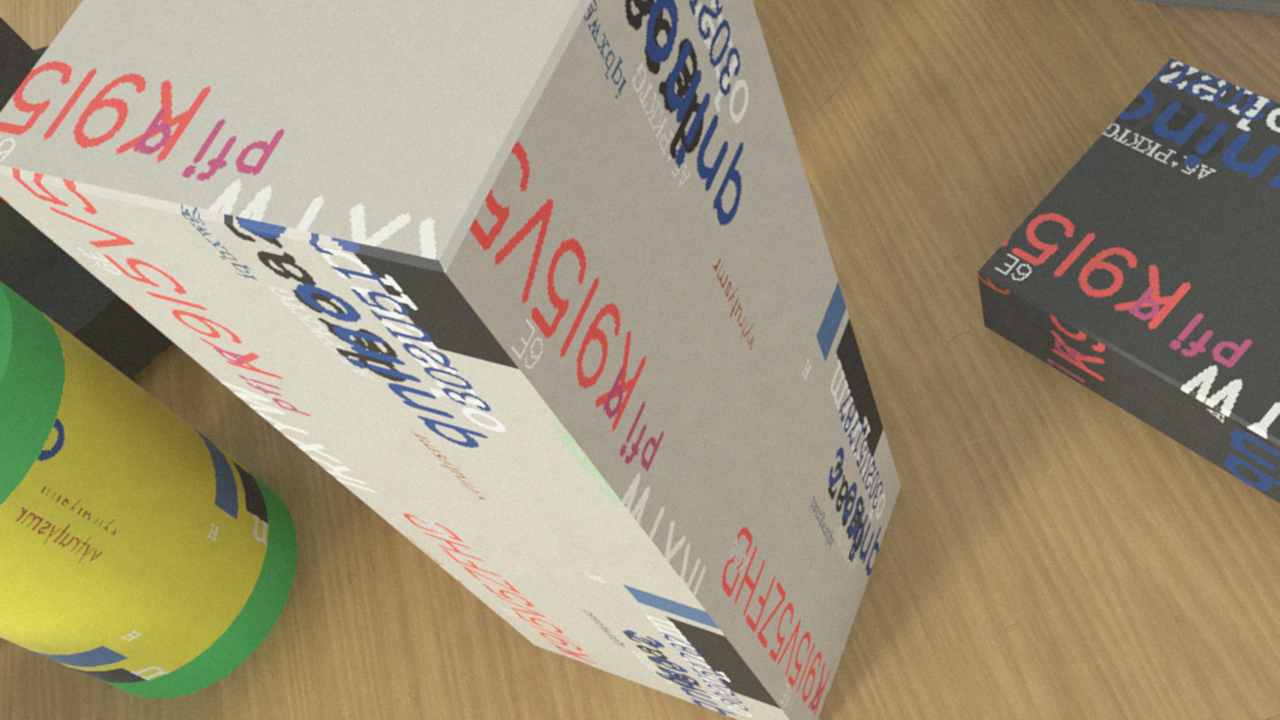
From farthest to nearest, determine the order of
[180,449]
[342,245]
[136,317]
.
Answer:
[136,317]
[180,449]
[342,245]

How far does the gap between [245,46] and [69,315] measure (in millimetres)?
253

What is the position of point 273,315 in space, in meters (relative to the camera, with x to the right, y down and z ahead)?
(-0.045, -0.006, 0.157)

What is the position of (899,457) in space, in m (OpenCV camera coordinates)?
(0.063, 0.024, 0.308)

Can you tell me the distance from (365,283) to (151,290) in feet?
0.17

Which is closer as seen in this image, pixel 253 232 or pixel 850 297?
pixel 253 232

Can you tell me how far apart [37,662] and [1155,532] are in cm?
29.6

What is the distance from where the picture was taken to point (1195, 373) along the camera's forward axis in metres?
0.27

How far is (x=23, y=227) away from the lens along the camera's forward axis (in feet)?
1.22

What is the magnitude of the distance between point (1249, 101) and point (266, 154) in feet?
0.81

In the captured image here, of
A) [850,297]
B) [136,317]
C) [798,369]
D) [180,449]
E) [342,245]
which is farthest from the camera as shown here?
[136,317]

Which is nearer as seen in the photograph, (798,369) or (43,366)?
(798,369)

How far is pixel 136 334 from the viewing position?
15.14 inches

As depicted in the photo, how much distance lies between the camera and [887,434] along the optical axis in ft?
1.02

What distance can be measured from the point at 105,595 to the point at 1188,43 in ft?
1.01

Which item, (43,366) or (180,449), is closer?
(43,366)

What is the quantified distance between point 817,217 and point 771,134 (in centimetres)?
2.9

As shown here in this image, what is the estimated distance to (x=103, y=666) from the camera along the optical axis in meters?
0.31

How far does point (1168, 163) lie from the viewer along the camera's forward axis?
0.969 ft

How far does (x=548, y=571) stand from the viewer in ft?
0.74

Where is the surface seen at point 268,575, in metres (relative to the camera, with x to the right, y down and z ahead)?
(-0.097, 0.056, 0.332)

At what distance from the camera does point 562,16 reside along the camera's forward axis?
0.13 m

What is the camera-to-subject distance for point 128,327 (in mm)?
381
